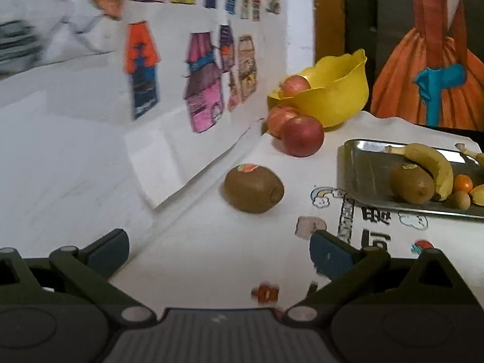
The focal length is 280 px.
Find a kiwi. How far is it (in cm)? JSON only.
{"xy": [251, 188], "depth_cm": 28.3}
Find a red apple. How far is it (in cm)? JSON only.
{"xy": [303, 135], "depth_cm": 40.8}
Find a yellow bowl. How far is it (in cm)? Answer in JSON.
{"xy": [339, 91], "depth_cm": 44.8}
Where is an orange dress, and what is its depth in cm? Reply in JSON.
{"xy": [428, 47], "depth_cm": 71.9}
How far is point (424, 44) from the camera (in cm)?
71.8
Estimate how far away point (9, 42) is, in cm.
11.2
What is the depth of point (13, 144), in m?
0.130
